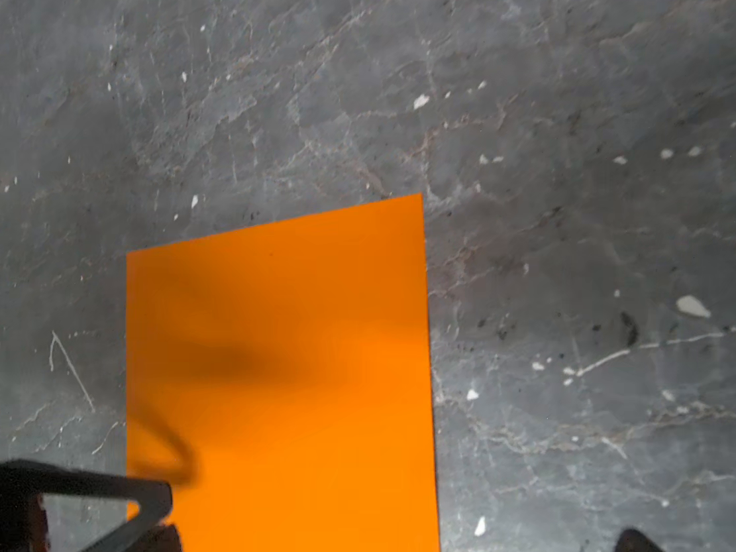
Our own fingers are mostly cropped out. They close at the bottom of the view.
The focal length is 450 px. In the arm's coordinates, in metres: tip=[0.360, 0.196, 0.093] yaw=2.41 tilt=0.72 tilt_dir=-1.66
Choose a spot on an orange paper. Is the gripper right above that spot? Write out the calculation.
Orange paper: pixel (279, 360)
Going straight down, the gripper lands at: (491, 457)
Error right in the image ≈ -0.101 m
Error up in the image ≈ 0.032 m
Image right, in the arm's axes = (cos(yaw), sin(yaw)) = (cos(2.41), sin(2.41)) = (-0.744, 0.668)
Image up, in the arm's axes = (-sin(yaw), cos(yaw)) = (-0.668, -0.744)
Move = error right × image right + error up × image up = -0.101 × (-0.744, 0.668) + 0.032 × (-0.668, -0.744) = (0.054, -0.091) m
Goal = tip + move = (0.360, 0.196) + (0.054, -0.091) = (0.414, 0.105) m
Length of the move = √(0.054² + (-0.091)²) = 0.106 m
Lined up (within 0.02 m)? 0.106 ≥ 0.02, so no
